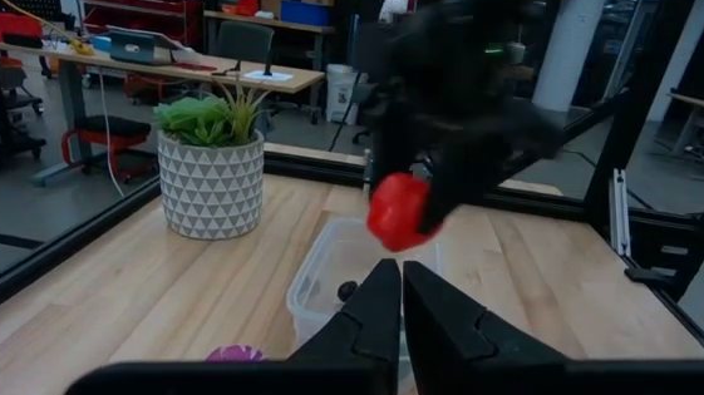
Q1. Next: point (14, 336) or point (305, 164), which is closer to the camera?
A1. Point (14, 336)

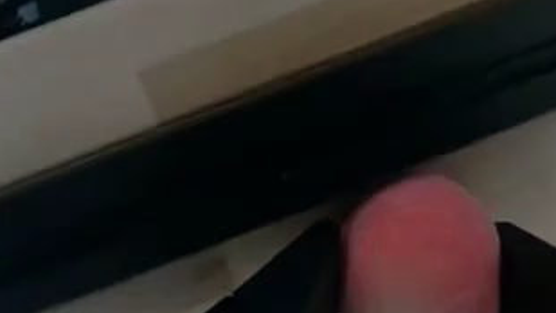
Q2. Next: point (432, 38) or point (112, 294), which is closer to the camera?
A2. Point (432, 38)

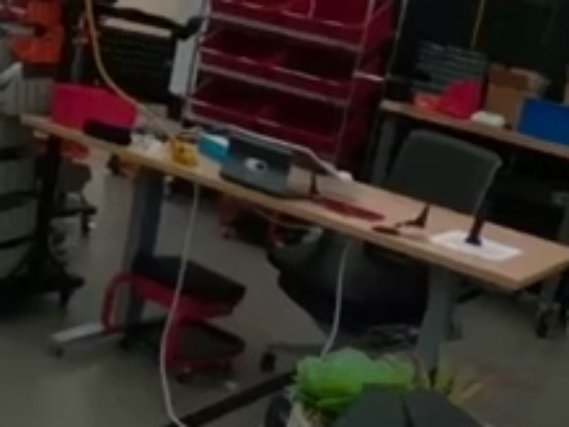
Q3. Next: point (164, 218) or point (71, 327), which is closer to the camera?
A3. Point (71, 327)

